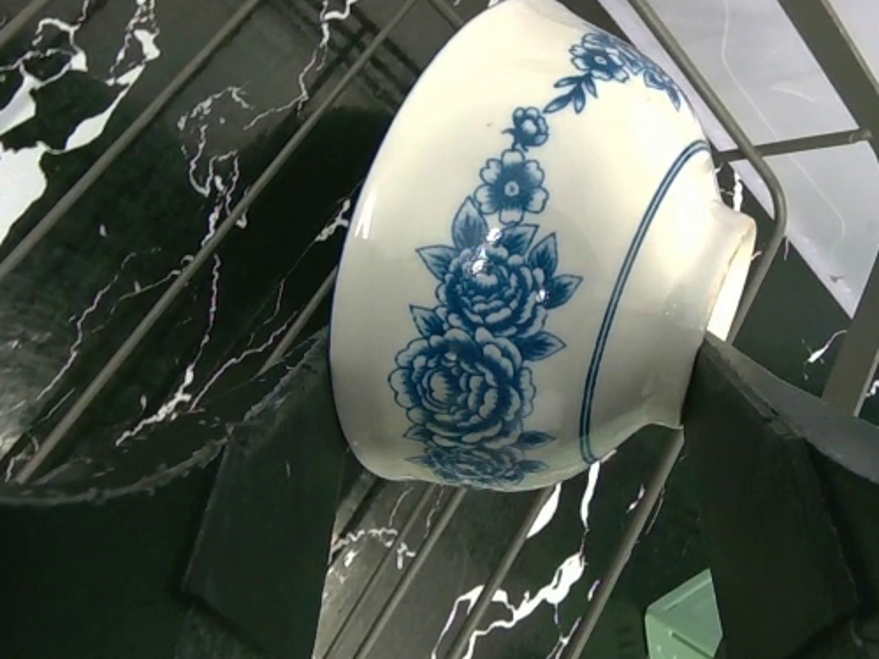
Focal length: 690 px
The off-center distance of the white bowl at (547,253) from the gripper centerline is 0.5 cm right.
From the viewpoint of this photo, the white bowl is 11.2 cm away.
